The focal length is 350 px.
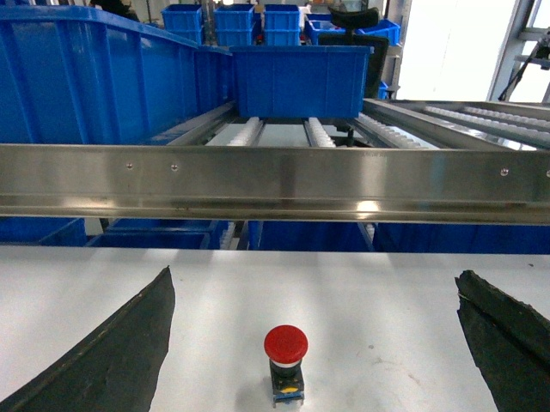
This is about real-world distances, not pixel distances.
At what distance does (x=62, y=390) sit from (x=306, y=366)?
32.7 centimetres

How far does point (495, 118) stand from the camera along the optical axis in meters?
1.076

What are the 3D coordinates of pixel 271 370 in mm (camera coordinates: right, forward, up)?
(-9, 314, -143)

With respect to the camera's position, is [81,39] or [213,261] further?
[213,261]

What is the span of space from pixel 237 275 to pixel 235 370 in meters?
0.146

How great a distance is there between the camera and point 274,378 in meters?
0.310

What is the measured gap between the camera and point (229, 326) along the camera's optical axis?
403 mm

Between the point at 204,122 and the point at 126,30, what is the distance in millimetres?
213

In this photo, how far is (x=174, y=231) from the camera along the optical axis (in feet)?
3.553

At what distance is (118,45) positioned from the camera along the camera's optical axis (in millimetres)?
440

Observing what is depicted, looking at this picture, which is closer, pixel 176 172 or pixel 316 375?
pixel 316 375

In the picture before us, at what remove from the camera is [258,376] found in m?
0.347

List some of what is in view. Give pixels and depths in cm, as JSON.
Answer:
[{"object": "red button", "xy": [285, 361], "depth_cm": 28.7}]

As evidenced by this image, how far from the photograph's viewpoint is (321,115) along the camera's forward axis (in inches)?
35.75

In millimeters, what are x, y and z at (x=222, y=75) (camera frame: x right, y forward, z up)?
(-165, 964, 386)

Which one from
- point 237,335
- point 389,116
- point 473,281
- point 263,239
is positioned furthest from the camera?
point 263,239

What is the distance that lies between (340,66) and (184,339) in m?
0.729

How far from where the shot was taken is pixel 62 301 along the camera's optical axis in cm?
43.3
